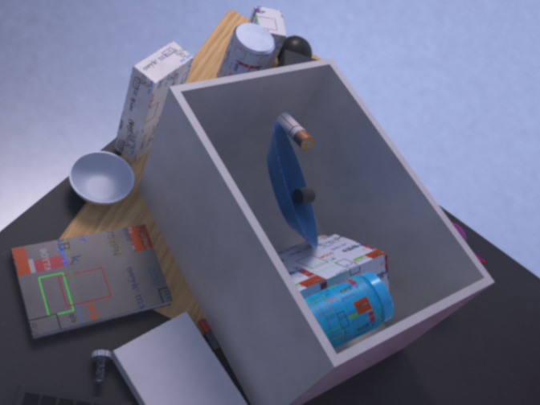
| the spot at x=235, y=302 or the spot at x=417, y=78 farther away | The spot at x=417, y=78. |
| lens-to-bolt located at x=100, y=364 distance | 744 millimetres. |
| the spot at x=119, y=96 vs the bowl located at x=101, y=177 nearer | The bowl located at x=101, y=177. |
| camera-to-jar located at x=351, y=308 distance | 681 millimetres. |
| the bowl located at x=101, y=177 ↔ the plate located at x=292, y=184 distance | 277 millimetres. |
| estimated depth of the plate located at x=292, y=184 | 885 millimetres. |
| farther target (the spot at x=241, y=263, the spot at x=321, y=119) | The spot at x=321, y=119. |
